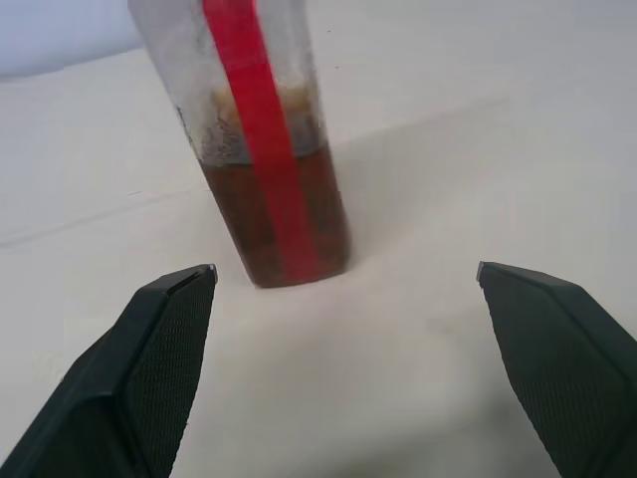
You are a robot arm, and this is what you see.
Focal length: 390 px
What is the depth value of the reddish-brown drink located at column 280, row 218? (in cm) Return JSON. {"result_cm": 13.8}
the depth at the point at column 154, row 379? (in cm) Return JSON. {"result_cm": 6.5}
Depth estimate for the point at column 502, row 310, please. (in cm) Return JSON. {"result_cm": 9.0}
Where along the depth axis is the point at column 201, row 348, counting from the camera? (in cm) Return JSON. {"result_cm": 8.9}
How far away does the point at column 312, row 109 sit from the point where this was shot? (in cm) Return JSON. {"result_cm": 12.2}
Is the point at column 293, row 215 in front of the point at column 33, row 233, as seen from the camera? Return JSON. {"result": true}
